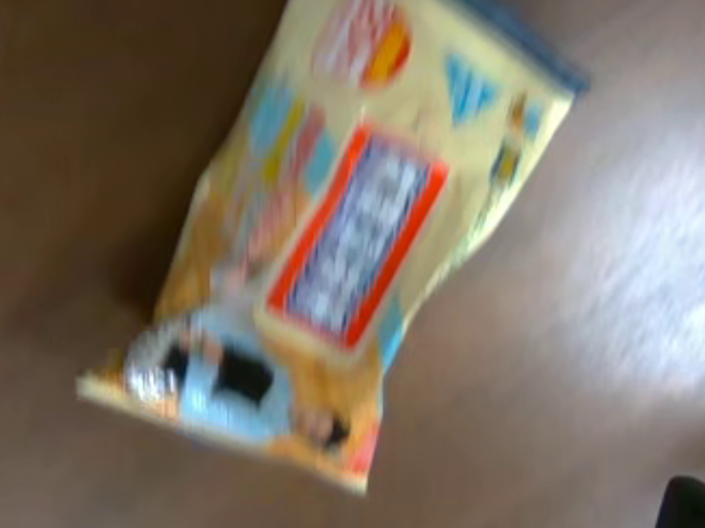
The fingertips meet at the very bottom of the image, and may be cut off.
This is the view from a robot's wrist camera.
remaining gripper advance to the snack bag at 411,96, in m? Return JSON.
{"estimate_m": 0.208}
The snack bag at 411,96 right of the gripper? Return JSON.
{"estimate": true}
